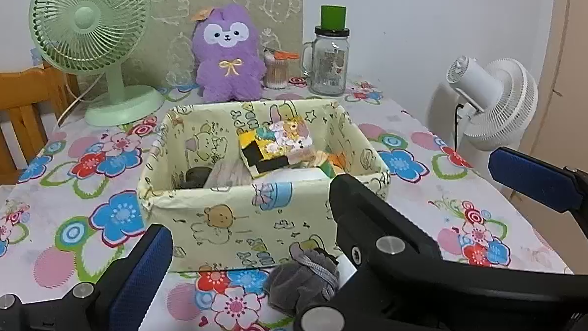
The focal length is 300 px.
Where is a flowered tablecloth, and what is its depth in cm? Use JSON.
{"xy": [77, 235], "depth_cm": 27.4}
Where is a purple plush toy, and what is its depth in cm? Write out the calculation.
Position in the image: (228, 58)
Endpoints: (195, 57), (258, 50)
Span in the image = sqrt((258 - 195)**2 + (57 - 50)**2) = 63 px
Actual span ~ 12.8 cm
Depth = focal length * actual span / span in the image = 300 * 12.8 / 63 = 61.0 cm
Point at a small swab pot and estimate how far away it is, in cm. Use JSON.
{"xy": [277, 69], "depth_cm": 63.3}
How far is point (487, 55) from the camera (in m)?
0.829
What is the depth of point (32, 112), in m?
0.577
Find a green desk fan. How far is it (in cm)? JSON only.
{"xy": [93, 32], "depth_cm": 38.3}
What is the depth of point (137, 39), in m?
0.445
